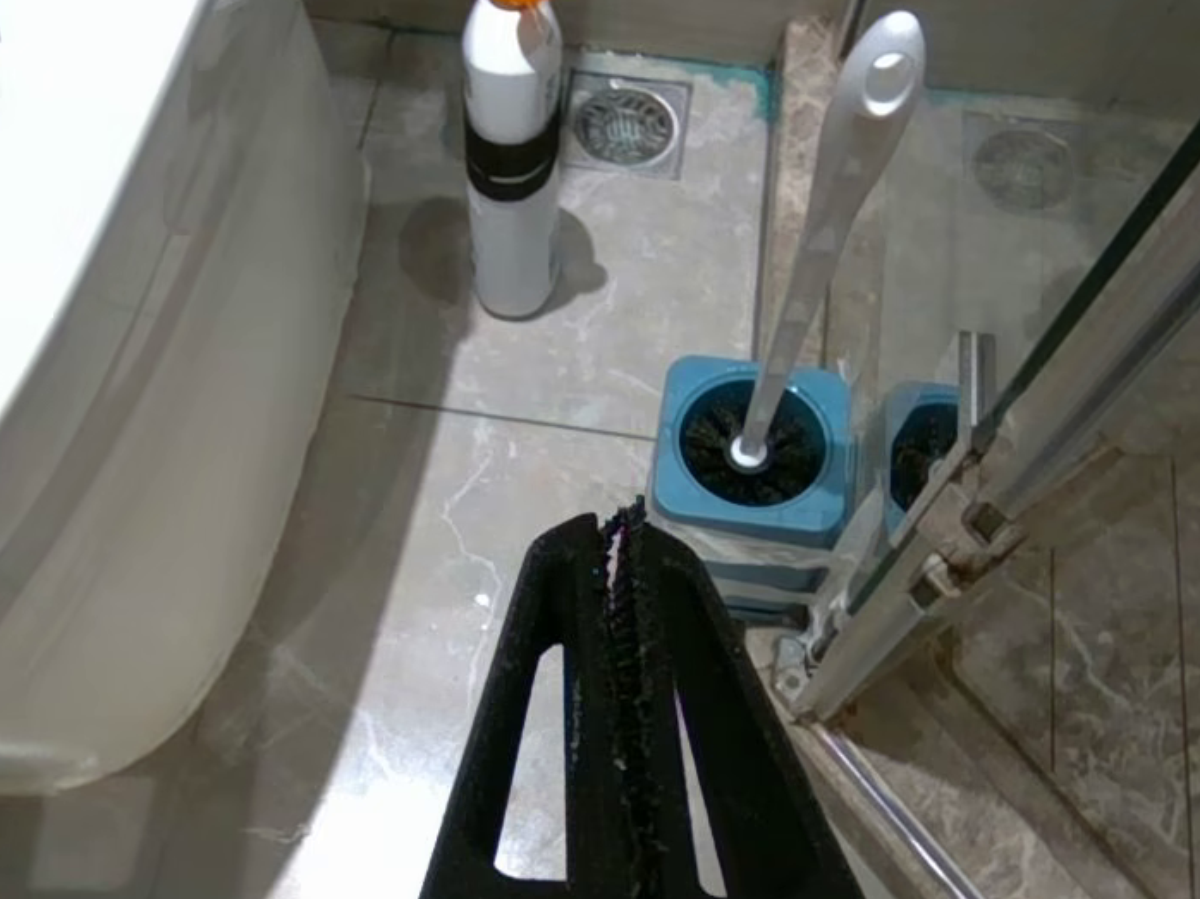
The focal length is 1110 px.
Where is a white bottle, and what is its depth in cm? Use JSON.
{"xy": [513, 183], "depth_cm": 69.1}
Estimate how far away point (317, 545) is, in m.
0.759
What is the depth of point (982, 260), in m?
0.419
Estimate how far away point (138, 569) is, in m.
0.578
